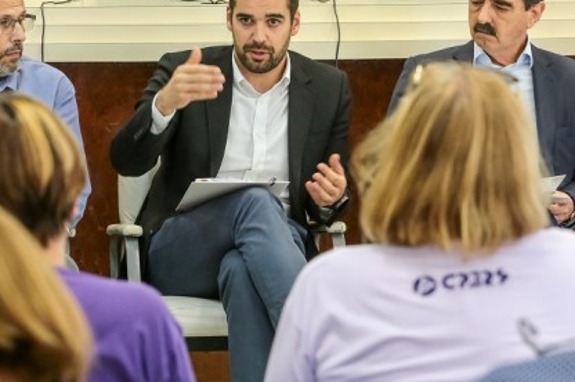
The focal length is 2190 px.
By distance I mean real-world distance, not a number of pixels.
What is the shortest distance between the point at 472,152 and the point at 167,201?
3227mm

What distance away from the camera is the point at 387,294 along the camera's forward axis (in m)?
3.20

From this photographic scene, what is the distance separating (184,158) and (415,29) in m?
1.24

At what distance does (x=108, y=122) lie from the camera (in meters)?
7.16

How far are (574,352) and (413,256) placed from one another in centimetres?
96

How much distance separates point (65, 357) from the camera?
84.9 inches

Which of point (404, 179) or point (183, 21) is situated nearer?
point (404, 179)

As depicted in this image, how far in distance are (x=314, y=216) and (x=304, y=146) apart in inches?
10.3

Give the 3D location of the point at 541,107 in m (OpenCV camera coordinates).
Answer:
(0.78, -0.26, 6.73)

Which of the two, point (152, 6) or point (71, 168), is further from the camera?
point (152, 6)

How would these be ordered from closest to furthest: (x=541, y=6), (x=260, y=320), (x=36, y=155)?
(x=36, y=155)
(x=260, y=320)
(x=541, y=6)

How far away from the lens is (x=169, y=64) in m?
6.55

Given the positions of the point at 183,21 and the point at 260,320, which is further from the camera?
the point at 183,21

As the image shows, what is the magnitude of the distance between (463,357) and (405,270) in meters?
0.16

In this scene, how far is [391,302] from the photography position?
3.20 metres

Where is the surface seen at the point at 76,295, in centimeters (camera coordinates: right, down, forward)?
(-30, 15, 308)

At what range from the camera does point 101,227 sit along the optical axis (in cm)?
716

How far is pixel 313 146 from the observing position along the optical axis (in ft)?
21.5

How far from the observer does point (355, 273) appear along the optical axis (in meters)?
3.23

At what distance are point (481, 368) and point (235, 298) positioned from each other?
2631 millimetres

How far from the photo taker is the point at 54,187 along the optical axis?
122 inches

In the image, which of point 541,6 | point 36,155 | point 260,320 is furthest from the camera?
point 541,6

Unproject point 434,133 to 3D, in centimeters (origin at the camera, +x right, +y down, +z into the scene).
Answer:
(22, -9, 329)
